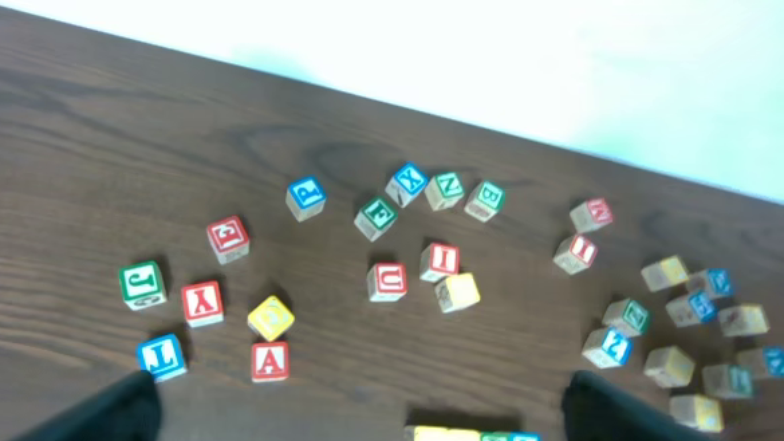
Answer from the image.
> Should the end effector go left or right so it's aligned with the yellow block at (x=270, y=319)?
left
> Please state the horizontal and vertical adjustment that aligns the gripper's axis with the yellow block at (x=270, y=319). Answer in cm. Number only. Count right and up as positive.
[-7.7, -15.7]
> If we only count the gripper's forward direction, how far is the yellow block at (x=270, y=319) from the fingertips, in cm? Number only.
24.1
